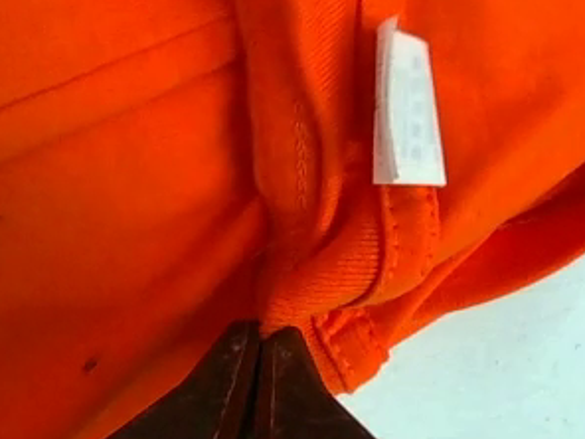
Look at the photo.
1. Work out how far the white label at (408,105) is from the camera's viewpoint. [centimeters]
Maybe 13.1 centimeters.
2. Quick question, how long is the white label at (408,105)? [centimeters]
Best guess, 2.5 centimeters.
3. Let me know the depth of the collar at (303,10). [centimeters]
Depth: 12.1 centimeters.
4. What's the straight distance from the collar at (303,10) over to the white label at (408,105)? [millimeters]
Around 24 millimeters, point to point.
